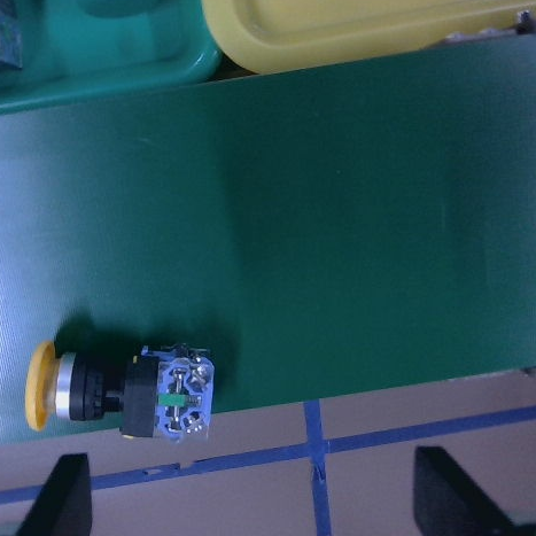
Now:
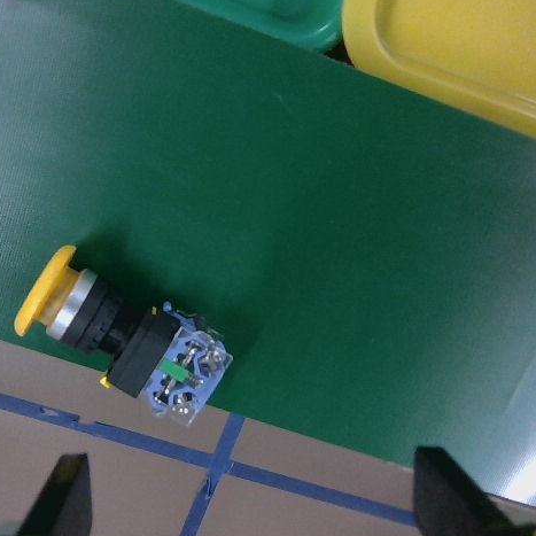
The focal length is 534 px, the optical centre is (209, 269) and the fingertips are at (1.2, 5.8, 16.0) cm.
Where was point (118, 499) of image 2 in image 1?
[247, 518]
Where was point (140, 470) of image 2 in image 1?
[252, 484]
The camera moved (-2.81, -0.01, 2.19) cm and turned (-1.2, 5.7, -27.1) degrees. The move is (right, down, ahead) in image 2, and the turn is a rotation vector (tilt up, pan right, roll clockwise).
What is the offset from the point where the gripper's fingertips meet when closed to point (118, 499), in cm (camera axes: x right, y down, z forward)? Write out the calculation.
Same point in image 1: (247, 518)
Lens distortion: small
Without the rotation = (247, 518) rotated by (1.2, -5.7, 27.1) degrees = (81, 485)
Parallax in x = 81 − 118 = -37 px
Pixels from centre = 81 − 209 = -128 px
Depth = (focal length × move right − pixels from centre × move ahead) / parallax = (534 × (-2.81) − (-128) × 2.19) / (-37) = (-1500.54 − (-280.32)) / (-37) = -1220.22 / (-37) = 33.0 cm
Right of the camera = (x − centre x) × depth / focal length = (118 − 209) × 33.0 / 534 = -5.6 cm
Down from the camera = (y − centre y) × depth / focal length = (499 − 269) × 33.0 / 534 = 14.2 cm
From the fingertips = (right, down, depth) − fingertips = (-5.6, 14.2, 33.0) − (1.2, 5.8, 16.0) = (-6.8, 8.4, 17.0) cm
Between the fingers? no
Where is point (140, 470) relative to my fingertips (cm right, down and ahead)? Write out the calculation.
Same point in image 1: (252, 484)
Lens distortion: small
Without the rotation = (252, 484) rotated by (1.2, -5.7, 27.1) degrees = (101, 456)
Parallax in x = 101 − 140 = -39 px
Pixels from centre = 101 − 209 = -108 px
Depth = (focal length × move right − pixels from centre × move ahead) / parallax = (534 × (-2.81) − (-108) × 2.19) / (-39) = (-1500.54 − (-236.52)) / (-39) = -1264.02 / (-39) = 32.4 cm
Right of the camera = (x − centre x) × depth / focal length = (140 − 209) × 32.4 / 534 = -4.2 cm
Down from the camera = (y − centre y) × depth / focal length = (470 − 269) × 32.4 / 534 = 12.2 cm
From the fingertips = (right, down, depth) − fingertips = (-4.2, 12.2, 32.4) − (1.2, 5.8, 16.0) = (-5.4, 6.4, 16.4) cm
Between the fingers? no
